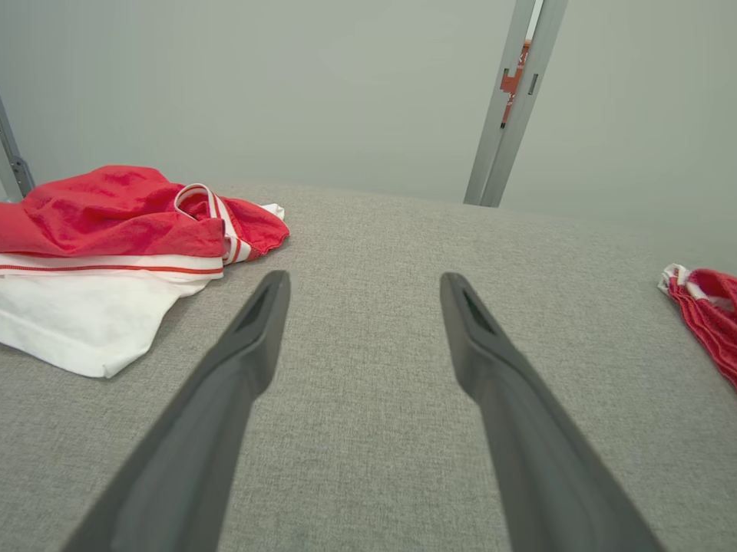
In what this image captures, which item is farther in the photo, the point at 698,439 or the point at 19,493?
the point at 698,439

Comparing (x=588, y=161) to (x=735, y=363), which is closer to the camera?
(x=735, y=363)

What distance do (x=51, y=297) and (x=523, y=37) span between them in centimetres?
73.0

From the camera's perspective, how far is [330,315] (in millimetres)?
266

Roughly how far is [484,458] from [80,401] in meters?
0.22

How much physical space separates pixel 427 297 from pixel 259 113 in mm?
572

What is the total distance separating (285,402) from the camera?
0.21m

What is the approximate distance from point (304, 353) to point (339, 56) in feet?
1.92

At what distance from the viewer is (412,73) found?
2.123ft

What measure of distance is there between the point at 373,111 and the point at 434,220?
37.1 centimetres

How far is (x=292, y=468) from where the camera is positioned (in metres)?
0.18

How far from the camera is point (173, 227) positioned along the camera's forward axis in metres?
0.27

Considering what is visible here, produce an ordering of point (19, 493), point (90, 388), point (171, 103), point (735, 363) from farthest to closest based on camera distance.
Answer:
point (171, 103) > point (735, 363) > point (90, 388) > point (19, 493)

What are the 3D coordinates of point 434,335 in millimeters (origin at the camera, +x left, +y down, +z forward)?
(-45, 41, 262)

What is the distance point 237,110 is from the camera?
68.7 centimetres

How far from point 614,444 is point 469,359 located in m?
0.19

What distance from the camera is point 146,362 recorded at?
22.2cm

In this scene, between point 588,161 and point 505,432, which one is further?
point 588,161

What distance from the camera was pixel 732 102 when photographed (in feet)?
2.15

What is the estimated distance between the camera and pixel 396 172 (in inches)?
29.57

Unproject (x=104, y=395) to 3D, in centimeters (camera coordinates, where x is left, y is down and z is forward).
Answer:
(14.8, 6.8, 20.2)

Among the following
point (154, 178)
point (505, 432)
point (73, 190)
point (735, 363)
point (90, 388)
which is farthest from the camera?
point (154, 178)

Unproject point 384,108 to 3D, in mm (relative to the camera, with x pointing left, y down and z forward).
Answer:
(-29, -311, 682)
